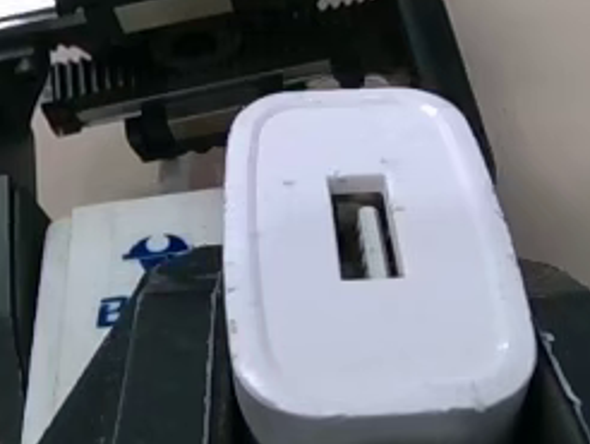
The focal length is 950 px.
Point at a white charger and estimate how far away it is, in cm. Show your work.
Position in the image: (375, 306)
Edge pixels: (239, 394), (528, 374)
Apparent size = √((528 - 239)² + (394 - 374)²) = 290 px
True size ≈ 2.1 cm
Distance = focal length · true size / apparent size = 950 · 2.1 / 290 = 6.9 cm
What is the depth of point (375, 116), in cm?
8.8
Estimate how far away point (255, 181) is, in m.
0.08
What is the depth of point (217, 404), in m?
0.07
